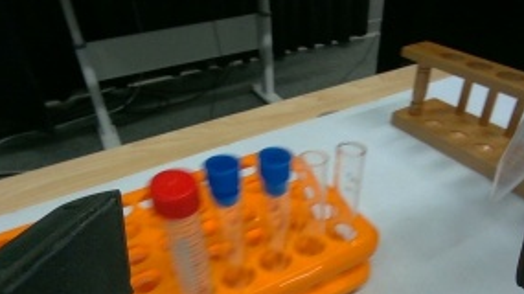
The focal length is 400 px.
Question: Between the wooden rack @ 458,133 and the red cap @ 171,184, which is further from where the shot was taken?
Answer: the wooden rack

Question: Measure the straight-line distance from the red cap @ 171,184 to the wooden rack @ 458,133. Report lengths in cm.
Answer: roughly 32.7 cm

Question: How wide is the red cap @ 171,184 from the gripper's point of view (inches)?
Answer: roughly 0.7 in

